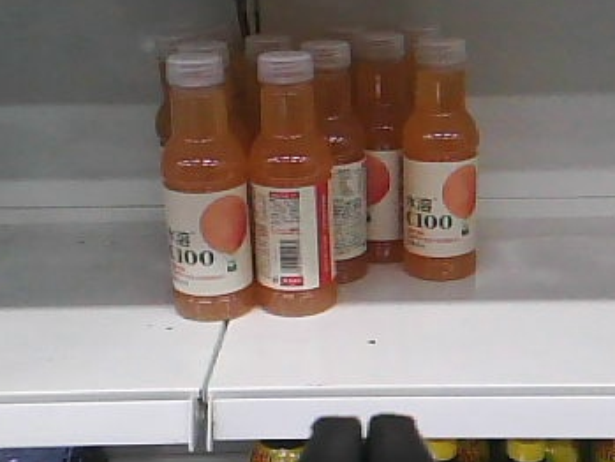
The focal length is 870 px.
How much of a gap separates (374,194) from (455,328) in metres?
0.153

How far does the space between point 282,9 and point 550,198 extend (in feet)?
1.052

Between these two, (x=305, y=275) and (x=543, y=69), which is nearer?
(x=305, y=275)

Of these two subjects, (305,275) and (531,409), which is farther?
(305,275)

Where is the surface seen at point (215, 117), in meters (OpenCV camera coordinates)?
(-0.066, -0.081, 0.636)

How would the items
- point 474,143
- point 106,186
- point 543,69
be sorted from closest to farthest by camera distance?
1. point 474,143
2. point 543,69
3. point 106,186

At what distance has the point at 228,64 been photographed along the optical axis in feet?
2.094

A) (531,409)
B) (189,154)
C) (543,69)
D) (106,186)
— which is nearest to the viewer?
(531,409)

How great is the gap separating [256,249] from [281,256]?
0.023 meters

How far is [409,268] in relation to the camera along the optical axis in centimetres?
74.4

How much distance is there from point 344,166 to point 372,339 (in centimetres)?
14.3

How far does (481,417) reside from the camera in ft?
1.841

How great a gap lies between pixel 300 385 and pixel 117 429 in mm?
122

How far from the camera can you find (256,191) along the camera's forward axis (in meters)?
0.648

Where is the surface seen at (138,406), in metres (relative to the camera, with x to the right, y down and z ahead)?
(-0.110, 0.114, 0.573)

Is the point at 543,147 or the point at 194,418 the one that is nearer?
the point at 194,418

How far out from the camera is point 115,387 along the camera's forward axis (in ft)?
1.928

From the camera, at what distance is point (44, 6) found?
0.840 meters

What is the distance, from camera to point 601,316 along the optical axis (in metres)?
0.655

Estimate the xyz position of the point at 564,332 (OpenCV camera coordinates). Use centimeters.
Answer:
(18.9, 7.5, 63.3)

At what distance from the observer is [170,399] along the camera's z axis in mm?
573

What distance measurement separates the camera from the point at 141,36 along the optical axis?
0.846 metres
